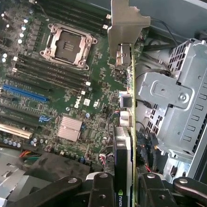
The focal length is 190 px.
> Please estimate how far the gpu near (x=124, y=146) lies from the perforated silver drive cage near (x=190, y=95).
Around 222 mm.
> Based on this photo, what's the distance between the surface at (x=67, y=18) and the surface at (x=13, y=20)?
Around 107 mm.
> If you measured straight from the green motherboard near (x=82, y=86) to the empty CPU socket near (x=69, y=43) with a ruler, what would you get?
About 89 mm, straight-line.
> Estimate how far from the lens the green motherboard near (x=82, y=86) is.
About 381 mm.
